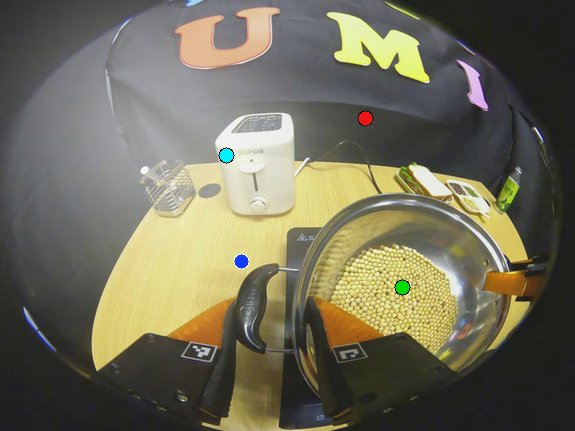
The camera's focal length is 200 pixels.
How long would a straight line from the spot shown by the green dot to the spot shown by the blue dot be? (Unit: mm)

Roughly 221 millimeters

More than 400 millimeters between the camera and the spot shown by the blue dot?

No

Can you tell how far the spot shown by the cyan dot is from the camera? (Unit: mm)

Roughly 250 millimeters

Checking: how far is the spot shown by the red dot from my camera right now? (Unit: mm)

Roughly 457 millimeters

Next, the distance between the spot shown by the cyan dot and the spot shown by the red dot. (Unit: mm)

Roughly 439 millimeters

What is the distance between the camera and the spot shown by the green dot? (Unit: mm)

Roughly 173 millimeters

